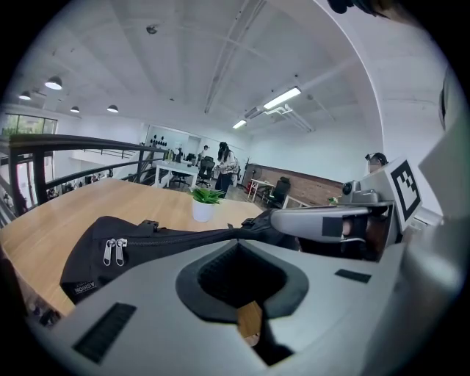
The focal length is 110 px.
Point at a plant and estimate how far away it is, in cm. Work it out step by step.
Position in the image: (206, 196)
Endpoints: (190, 193), (219, 198)
Size in the image = sqrt((219 - 190)**2 + (198 - 193)**2) = 29 px
Physical size ~ 12.3 cm
Depth = focal length * physical size / size in the image = 110 * 12.3 / 29 = 46.7 cm
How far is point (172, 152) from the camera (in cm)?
279.9
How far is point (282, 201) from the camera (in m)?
3.30
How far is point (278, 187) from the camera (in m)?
3.56
